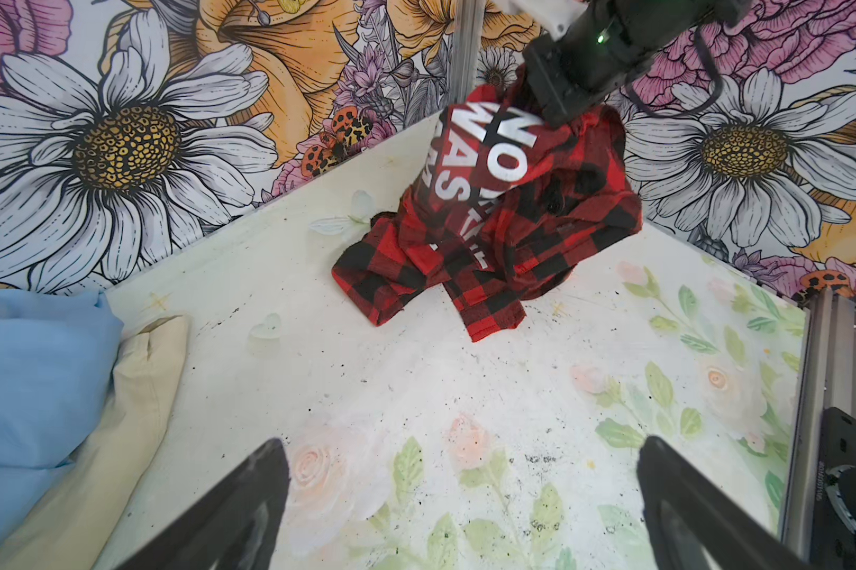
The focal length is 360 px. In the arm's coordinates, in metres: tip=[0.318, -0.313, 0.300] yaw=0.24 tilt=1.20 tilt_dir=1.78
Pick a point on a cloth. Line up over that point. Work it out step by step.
Cloth: pixel (521, 199)
Where the gripper would land: (432, 561)
Error right in the picture: about 0.076 m
Error up in the picture: about 0.278 m
Picture right, in the arm's axes = (cos(yaw), sin(yaw)) = (cos(0.24), sin(0.24)) = (0.971, 0.238)
Picture up, in the arm's axes = (-sin(yaw), cos(yaw)) = (-0.238, 0.971)
Move = error right * picture right + error up * picture up = 0.076 * (0.971, 0.238) + 0.278 * (-0.238, 0.971) = (0.008, 0.288) m
Goal = tip + move = (0.318, -0.313) + (0.008, 0.288) = (0.326, -0.025) m
Length of the move = sqrt(0.008^2 + 0.288^2) = 0.288 m
Lined up to begin with (within 0.02 m)? 0.288 >= 0.02, so no
